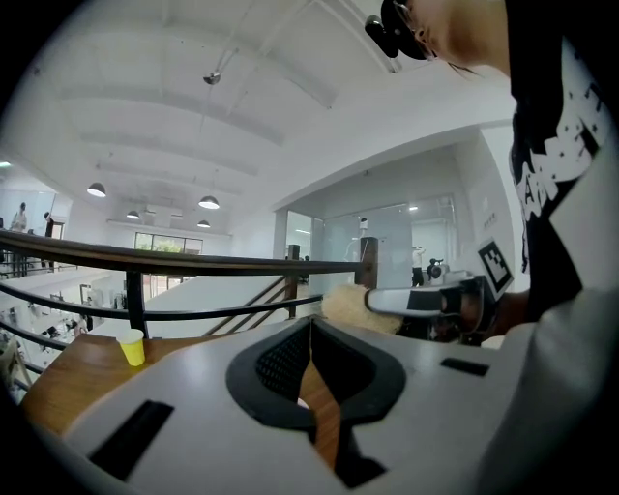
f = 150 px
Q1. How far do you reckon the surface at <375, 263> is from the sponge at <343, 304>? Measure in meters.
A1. 1.40

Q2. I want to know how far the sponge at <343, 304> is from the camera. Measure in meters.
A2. 0.17

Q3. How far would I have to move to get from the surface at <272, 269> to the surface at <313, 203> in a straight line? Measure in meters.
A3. 3.68

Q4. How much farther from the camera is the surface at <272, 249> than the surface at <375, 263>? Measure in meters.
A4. 1.96

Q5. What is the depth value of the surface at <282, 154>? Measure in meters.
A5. 2.93

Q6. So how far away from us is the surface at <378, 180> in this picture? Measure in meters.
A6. 2.93

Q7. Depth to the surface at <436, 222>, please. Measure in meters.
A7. 2.53

